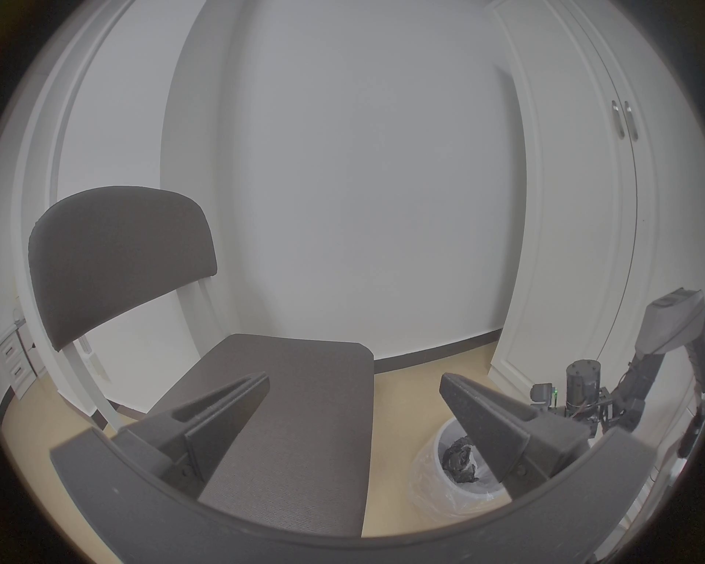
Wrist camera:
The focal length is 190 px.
- Which one is closer up, the surface at x=411, y=335 or the surface at x=319, y=211? Answer in a sentence.
- The surface at x=319, y=211 is in front.
- The surface at x=447, y=351 is how far from the camera? Tell me briefly.
- Somewhere near 91.4 centimeters.
- Checking: how far is the surface at x=496, y=200 from my camera right now? Answer in a sentence.
- The surface at x=496, y=200 sits about 69.5 centimeters away.
- What margin of depth does the surface at x=502, y=387 have over the surface at x=321, y=436? Answer in a sentence.
- The surface at x=502, y=387 sits 44.1 centimeters further back.
